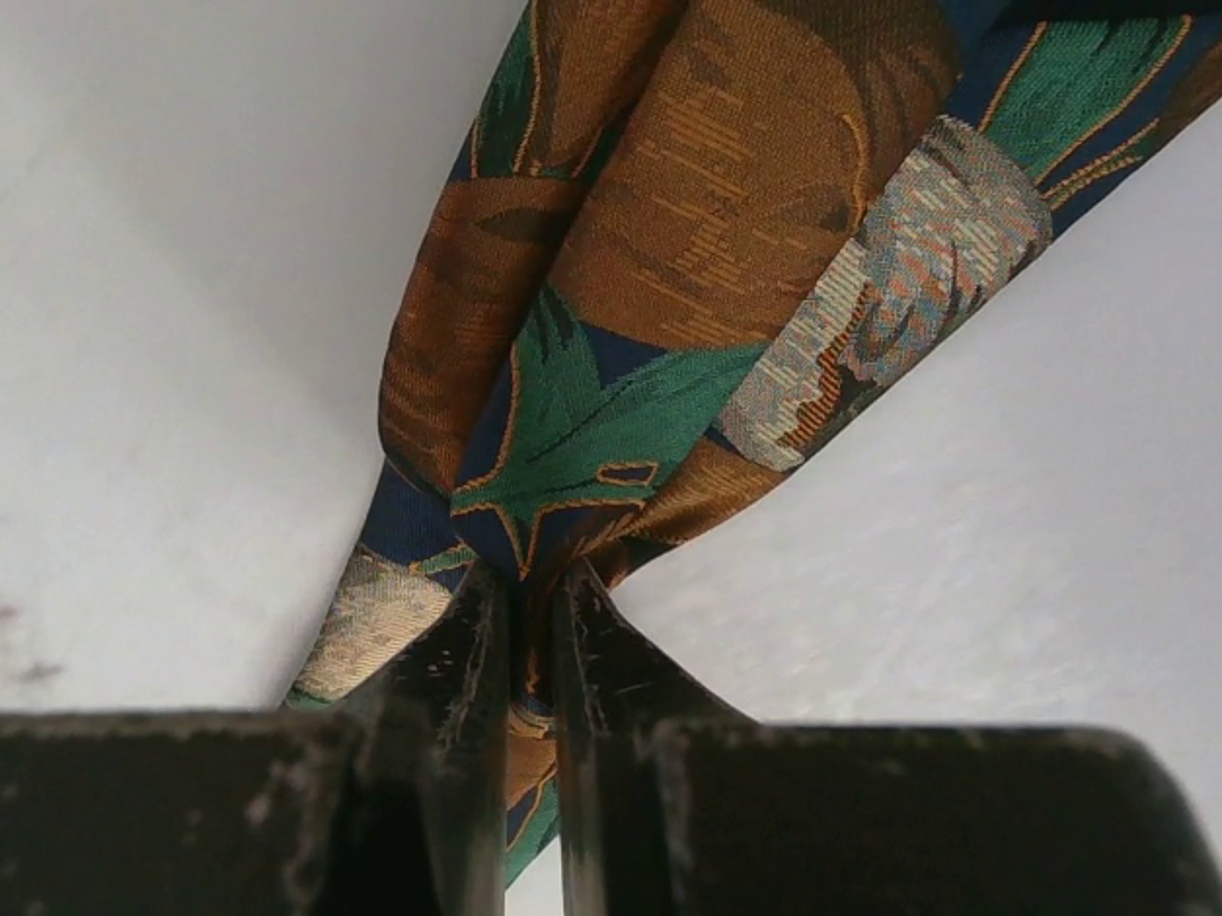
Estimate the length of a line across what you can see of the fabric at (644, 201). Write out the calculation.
True span ≈ 6.8 cm
Edges: (499, 68), (866, 406)
Span in the image = sqrt((866 - 499)^2 + (406 - 68)^2) = 499 px
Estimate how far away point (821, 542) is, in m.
0.145
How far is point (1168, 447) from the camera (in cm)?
13.1
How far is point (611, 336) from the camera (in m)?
0.111
